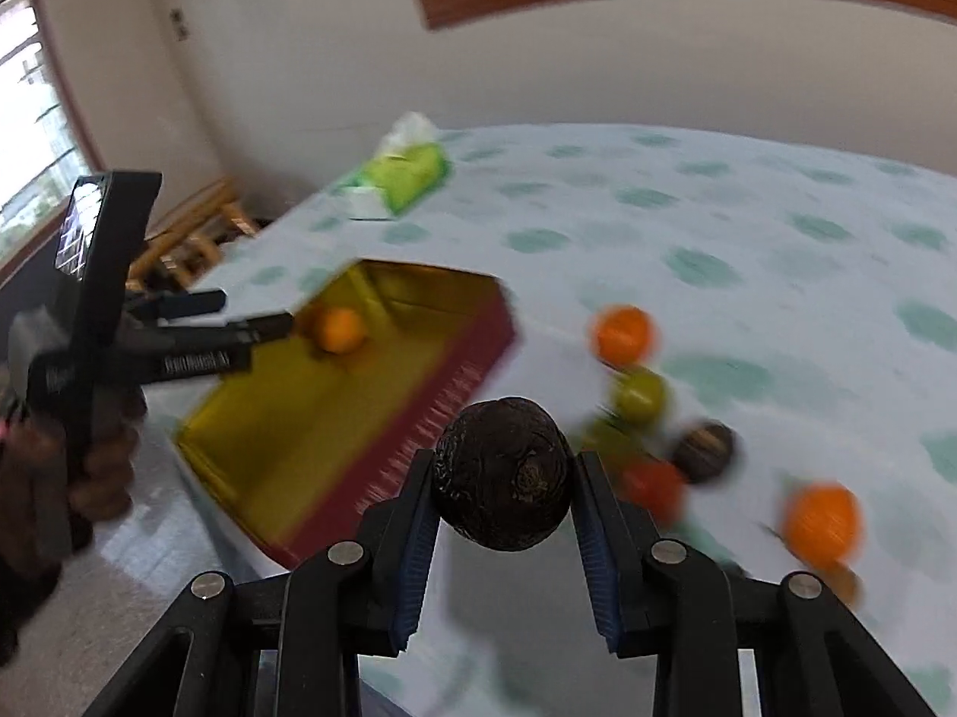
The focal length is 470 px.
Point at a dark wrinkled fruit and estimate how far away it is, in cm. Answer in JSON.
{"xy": [502, 488], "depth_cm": 10.4}
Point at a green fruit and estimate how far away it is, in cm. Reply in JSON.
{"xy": [641, 396], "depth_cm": 24.2}
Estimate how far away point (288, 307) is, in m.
0.483
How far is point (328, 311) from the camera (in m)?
0.394
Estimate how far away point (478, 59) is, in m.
0.941
